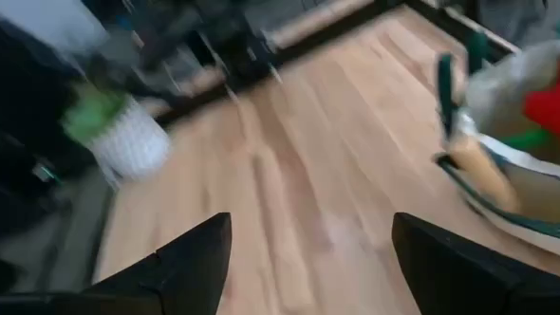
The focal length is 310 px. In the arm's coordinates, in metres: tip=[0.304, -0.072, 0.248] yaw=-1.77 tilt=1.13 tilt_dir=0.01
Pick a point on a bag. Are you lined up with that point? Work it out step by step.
Bag: pixel (520, 180)
Spot straight below the gripper: below the picture
Offset right in the picture: about 0.116 m
Offset up in the picture: about 0.085 m
Picture right, in the arm's axes = (cos(yaw), sin(yaw)) = (cos(-1.77), sin(-1.77)) = (-0.198, -0.980)
Picture up, in the arm's axes = (-sin(yaw), cos(yaw)) = (0.980, -0.198)
Move = offset right * picture right + offset up * picture up = 0.116 * (-0.198, -0.980) + 0.085 * (0.980, -0.198) = (0.060, -0.131) m
New position = tip + move = (0.304, -0.072) + (0.060, -0.131) = (0.364, -0.203) m
Length of the move = sqrt(0.060^2 + (-0.131)^2) = 0.144 m
Lined up (within 0.02 m)? 0.144 >= 0.02, so no
